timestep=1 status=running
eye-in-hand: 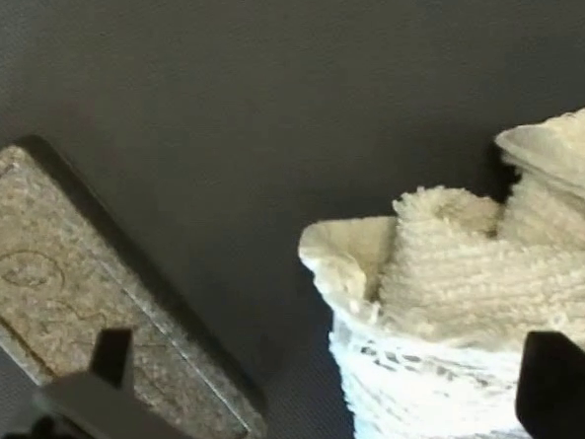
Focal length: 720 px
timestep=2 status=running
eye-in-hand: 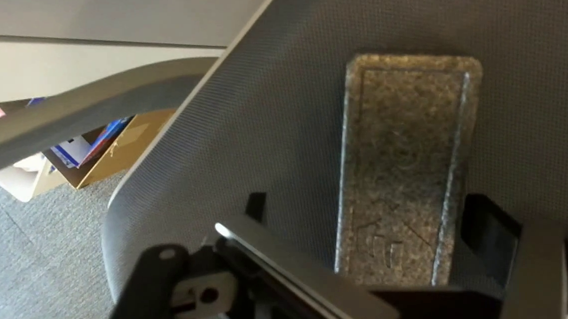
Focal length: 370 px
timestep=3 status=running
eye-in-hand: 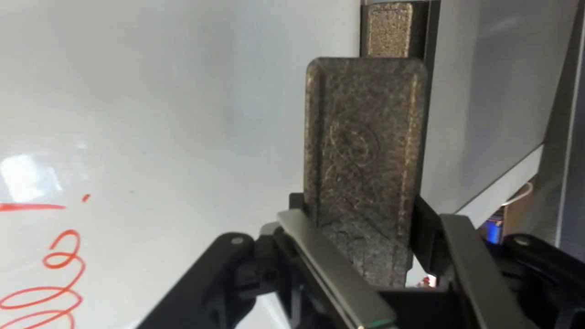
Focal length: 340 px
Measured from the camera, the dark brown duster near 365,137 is 5.7 inches away.
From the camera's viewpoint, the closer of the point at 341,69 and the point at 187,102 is the point at 341,69.
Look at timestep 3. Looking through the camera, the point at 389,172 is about 5.8 inches away.
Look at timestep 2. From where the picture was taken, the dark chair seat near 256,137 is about 7.4 inches away.
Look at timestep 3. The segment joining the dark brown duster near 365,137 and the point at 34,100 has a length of 7.5 inches.
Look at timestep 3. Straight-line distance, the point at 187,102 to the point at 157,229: 4.1 inches.
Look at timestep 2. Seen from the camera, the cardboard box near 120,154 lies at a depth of 34.1 inches.
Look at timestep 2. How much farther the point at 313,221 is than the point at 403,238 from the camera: 1.1 inches.
